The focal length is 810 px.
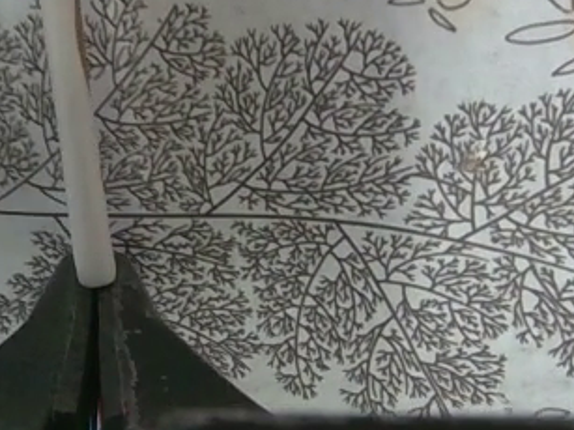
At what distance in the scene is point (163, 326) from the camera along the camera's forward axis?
0.347 feet

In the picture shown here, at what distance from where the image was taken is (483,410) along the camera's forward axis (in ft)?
0.49

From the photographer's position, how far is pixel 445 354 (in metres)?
0.15

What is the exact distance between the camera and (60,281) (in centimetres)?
12.3

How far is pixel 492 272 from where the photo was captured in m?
0.14

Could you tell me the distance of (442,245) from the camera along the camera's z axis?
145 millimetres

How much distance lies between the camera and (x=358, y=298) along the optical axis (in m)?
0.15

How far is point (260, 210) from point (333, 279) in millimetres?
17

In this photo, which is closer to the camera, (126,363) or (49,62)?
(126,363)

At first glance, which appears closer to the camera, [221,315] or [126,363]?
[126,363]

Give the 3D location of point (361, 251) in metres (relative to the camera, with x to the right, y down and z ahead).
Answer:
(0.012, 0.006, 0.146)

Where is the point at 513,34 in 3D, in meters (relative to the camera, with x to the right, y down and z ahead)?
(0.035, -0.029, 0.137)

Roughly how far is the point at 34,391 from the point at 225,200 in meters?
0.07

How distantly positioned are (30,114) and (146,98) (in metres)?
0.02

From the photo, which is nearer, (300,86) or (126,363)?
(126,363)

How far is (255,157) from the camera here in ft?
0.47

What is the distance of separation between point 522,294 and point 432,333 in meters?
0.02

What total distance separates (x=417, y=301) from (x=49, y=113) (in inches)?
2.89

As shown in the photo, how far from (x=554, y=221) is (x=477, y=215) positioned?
11mm

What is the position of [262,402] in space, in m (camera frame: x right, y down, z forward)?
(-0.005, 0.035, 0.154)

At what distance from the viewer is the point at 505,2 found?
136 millimetres
